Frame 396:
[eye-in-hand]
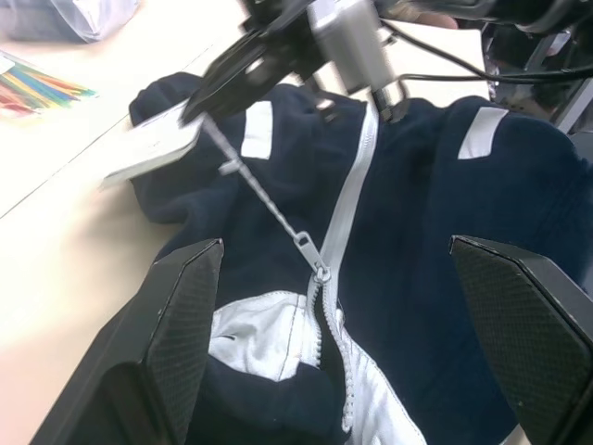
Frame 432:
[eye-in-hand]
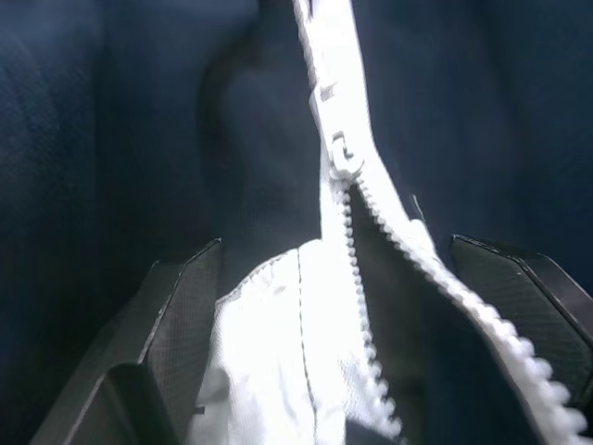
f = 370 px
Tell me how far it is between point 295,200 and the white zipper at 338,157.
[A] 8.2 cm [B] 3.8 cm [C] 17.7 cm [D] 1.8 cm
[D] 1.8 cm
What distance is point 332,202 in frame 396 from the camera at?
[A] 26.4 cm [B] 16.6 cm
[A] 26.4 cm
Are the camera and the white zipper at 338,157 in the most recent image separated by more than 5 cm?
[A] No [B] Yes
[B] Yes
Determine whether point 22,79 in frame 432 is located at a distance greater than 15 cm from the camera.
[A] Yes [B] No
[B] No
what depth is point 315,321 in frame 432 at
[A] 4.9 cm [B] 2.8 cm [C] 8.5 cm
[C] 8.5 cm
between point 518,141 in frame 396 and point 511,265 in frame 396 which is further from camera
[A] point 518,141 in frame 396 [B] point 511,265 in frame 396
[A] point 518,141 in frame 396
